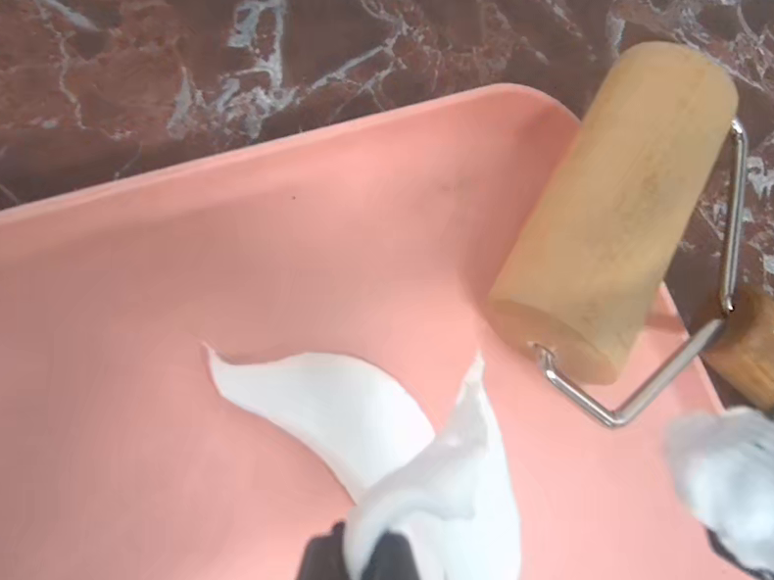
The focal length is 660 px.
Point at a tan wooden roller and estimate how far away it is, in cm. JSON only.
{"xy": [573, 291], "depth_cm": 17.1}
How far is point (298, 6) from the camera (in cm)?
21.8
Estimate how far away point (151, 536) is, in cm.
15.0
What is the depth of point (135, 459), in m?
0.154
